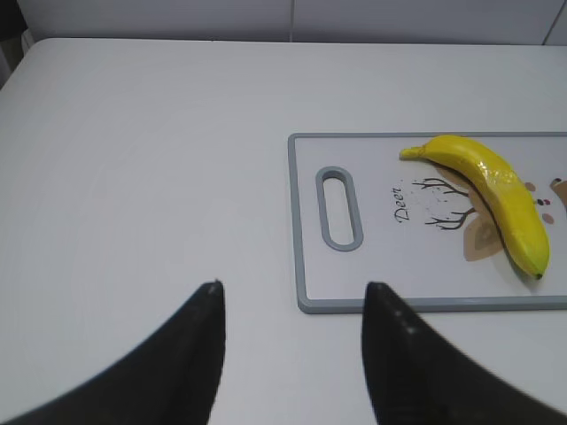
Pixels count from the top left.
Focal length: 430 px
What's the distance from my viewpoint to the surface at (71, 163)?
Approximately 49.1 centimeters.
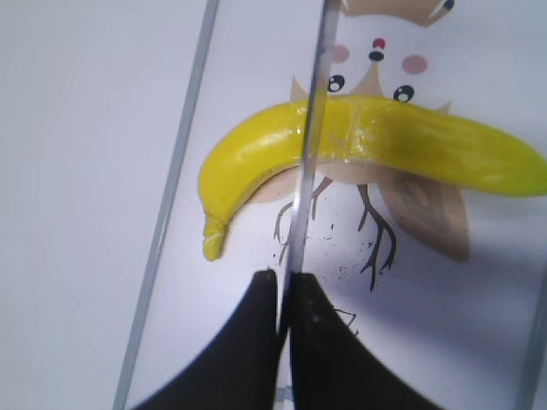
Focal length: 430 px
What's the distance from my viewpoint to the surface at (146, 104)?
Approximately 27.9 centimeters.
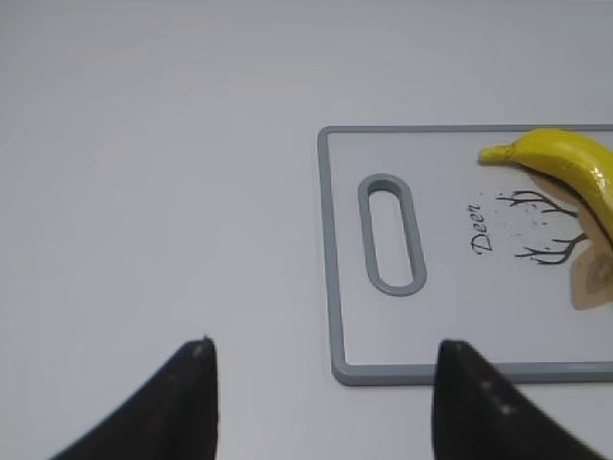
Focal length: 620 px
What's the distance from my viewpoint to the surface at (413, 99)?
Approximately 55.6 centimeters.
